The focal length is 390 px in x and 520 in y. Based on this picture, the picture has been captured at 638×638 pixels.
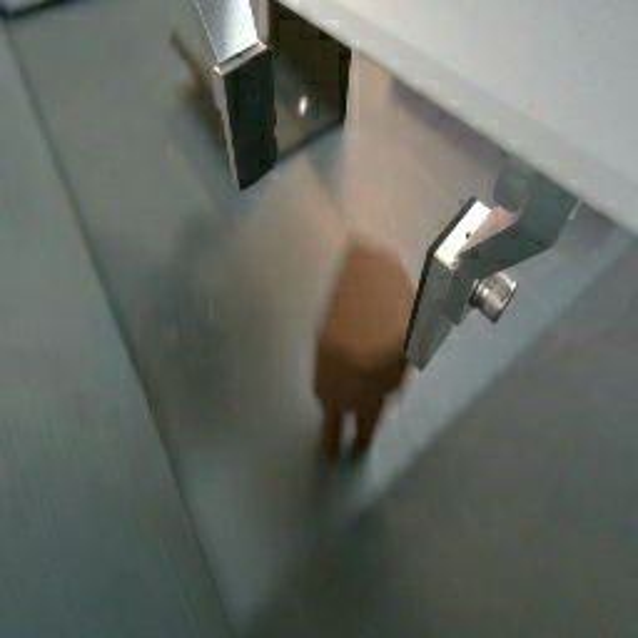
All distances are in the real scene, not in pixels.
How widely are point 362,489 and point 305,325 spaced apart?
0.285ft

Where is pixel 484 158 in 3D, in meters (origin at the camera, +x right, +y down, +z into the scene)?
(0.150, -0.104, 0.335)

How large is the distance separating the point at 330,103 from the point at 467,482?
0.867ft

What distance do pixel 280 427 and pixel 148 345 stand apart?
96mm

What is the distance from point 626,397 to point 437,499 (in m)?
0.093

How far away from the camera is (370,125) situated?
34.8 centimetres

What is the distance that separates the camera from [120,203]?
0.984ft

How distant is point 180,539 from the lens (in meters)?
0.186

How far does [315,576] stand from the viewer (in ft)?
0.608

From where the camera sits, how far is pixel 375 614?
0.152 meters

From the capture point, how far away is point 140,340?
0.251 meters

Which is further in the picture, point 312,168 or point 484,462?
point 312,168

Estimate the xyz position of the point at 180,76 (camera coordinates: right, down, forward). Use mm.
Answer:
(-126, -175, 371)

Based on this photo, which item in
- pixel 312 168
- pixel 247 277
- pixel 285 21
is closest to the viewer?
pixel 247 277

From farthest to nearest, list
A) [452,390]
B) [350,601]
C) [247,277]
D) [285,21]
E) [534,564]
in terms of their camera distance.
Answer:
[285,21] > [247,277] > [452,390] > [350,601] > [534,564]

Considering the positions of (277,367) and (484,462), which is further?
(277,367)

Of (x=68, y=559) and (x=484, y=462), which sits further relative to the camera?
(x=484, y=462)

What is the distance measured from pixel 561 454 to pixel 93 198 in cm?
33.0

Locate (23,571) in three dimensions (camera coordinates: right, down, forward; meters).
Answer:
(-0.104, 0.069, 0.140)

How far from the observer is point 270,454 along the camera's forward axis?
0.222 metres

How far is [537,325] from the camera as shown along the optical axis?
0.264 metres

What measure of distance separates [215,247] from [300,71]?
16.6 centimetres

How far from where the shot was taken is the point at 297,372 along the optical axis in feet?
0.802
